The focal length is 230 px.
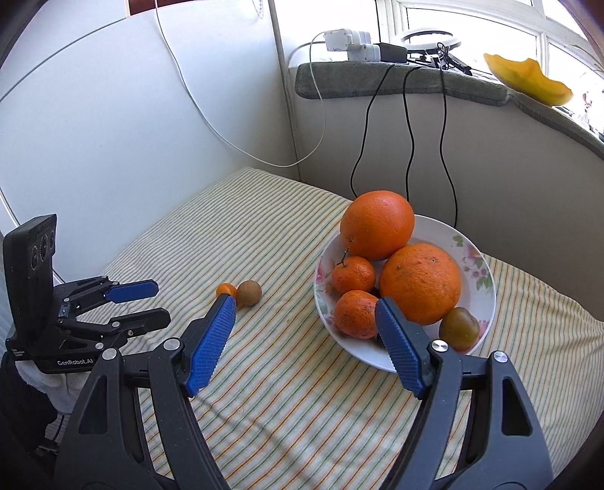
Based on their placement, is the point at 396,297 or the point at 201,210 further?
the point at 201,210

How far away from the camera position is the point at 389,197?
19.6 cm

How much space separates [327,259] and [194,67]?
1.322ft

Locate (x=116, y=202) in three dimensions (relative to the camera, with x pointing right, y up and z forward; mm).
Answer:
(-321, 61, 301)

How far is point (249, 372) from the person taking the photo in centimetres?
17.6

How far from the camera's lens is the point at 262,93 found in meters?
0.435

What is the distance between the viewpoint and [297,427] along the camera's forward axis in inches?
5.42

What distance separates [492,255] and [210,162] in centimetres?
60.0

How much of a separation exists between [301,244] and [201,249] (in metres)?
0.142

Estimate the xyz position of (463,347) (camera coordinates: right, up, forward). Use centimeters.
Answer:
(12.2, -8.4, 13.1)

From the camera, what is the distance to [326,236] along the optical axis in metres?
0.286

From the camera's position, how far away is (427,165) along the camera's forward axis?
0.349 m

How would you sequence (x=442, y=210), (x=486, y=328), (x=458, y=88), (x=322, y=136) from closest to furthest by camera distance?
(x=486, y=328) → (x=458, y=88) → (x=442, y=210) → (x=322, y=136)

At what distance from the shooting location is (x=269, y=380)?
0.171 meters

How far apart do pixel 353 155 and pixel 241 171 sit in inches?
9.05

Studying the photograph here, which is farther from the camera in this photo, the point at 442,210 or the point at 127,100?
the point at 442,210

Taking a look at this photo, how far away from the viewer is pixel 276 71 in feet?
1.409

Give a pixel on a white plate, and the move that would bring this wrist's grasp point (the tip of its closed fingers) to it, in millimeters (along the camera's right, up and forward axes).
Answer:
(479, 298), offset (163, -20, 36)
